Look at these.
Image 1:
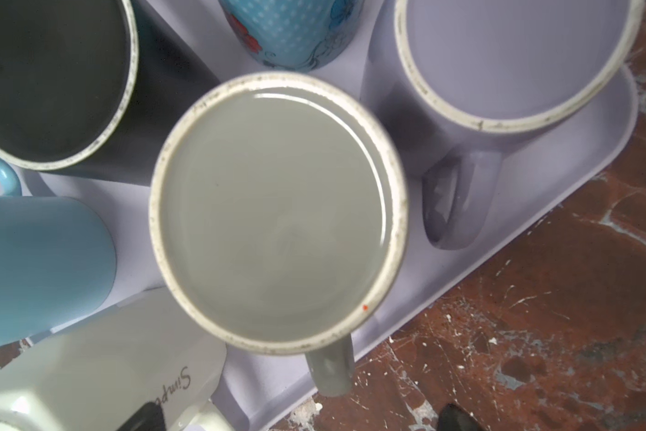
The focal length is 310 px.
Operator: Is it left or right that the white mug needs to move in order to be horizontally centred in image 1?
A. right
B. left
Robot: A.
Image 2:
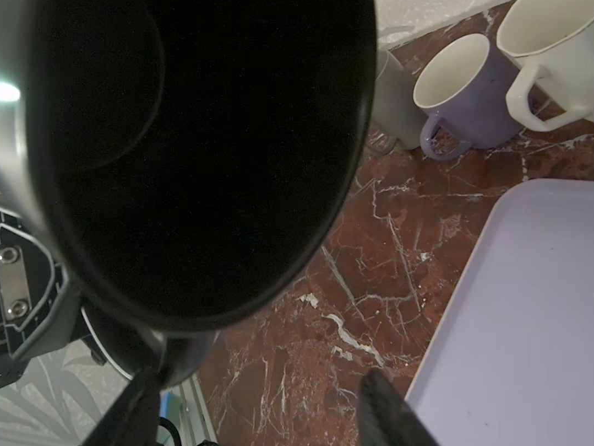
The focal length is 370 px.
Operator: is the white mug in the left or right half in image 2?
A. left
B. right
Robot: B.
